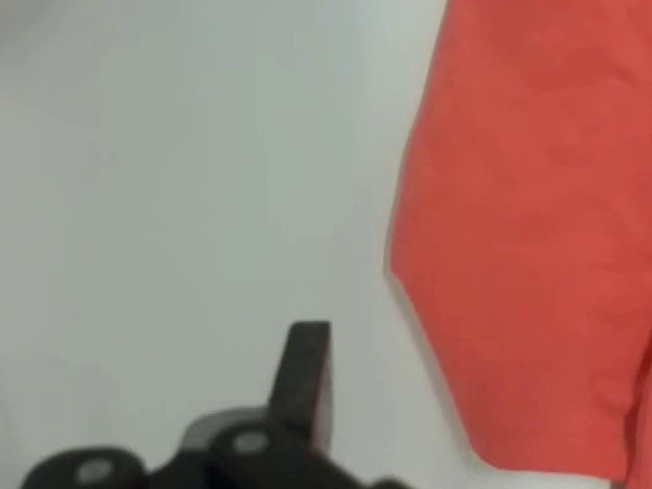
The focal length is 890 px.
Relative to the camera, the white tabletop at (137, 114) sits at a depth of 0.348 meters.
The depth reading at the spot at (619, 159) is 0.321 meters.
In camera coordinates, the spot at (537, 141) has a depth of 0.324 meters.
